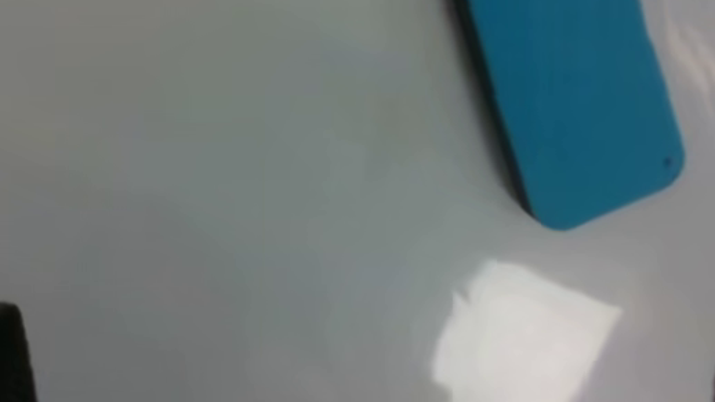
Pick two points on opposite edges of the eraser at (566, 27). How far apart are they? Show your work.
Physical size ≈ 5.1 cm
Endpoints: (472, 59), (641, 3)
Apparent size = √((641 − 472)² + (59 − 3)²) = 178 px
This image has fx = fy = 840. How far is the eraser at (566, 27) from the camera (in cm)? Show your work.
Distance = focal length × physical size ÷ apparent size = 840 × 5.1 ÷ 178 = 24.1 cm
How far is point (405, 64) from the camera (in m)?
0.244
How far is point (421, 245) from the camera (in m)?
0.264
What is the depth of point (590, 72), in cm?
25.0
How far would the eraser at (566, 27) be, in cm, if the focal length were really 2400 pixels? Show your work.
Distance = focal length × physical size ÷ apparent size = 2400 × 5.1 ÷ 178 = 68.8 cm
